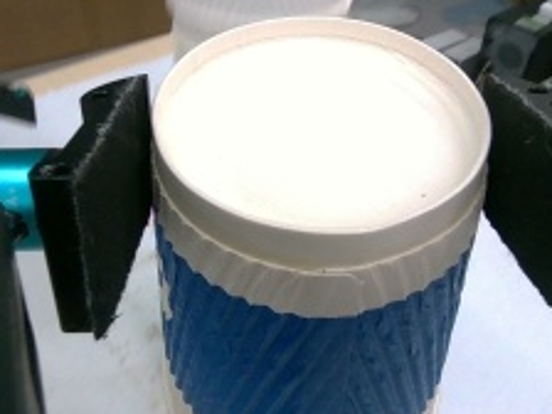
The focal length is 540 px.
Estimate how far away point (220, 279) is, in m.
0.08
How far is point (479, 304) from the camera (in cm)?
42.2
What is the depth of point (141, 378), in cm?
37.0
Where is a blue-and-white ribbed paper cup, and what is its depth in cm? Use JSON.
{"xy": [319, 119], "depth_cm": 9.5}
